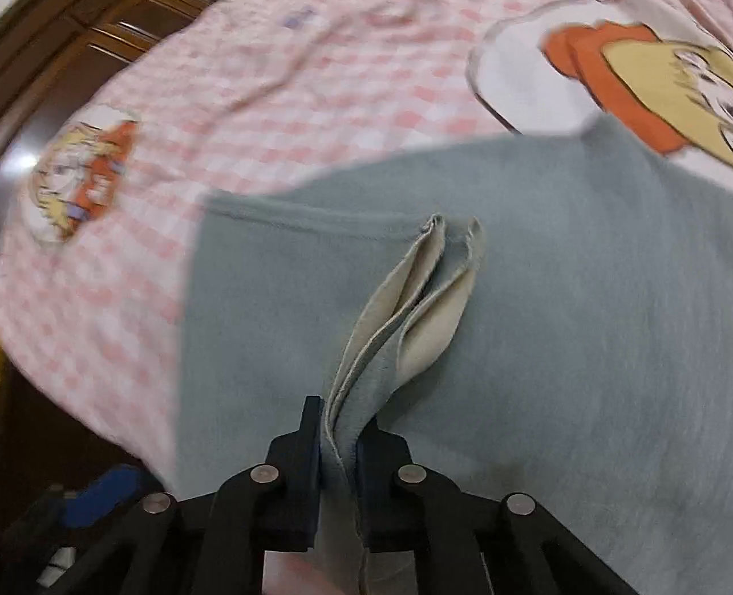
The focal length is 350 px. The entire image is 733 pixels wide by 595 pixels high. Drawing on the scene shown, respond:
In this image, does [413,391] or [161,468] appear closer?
[413,391]

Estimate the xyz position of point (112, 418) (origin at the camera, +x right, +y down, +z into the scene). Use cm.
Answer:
(-23.5, 11.0, 24.9)

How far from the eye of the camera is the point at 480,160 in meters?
0.134

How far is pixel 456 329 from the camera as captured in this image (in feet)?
0.395

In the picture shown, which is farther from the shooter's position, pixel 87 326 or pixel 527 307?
pixel 87 326

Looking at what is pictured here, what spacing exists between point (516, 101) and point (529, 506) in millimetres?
192

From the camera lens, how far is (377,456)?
0.291 ft

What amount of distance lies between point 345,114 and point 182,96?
0.306 metres

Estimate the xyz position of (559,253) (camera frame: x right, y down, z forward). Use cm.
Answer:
(7.0, -1.6, 11.3)

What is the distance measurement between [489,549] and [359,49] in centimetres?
36.6

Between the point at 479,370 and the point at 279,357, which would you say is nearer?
the point at 479,370

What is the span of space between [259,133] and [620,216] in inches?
10.68

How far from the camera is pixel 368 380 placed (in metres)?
0.106

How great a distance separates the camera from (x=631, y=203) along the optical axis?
0.342ft

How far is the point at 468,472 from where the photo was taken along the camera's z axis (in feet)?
0.349

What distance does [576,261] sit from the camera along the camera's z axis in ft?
0.357

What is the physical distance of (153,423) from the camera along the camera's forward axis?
8.18 inches

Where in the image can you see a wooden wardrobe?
(73, 48)
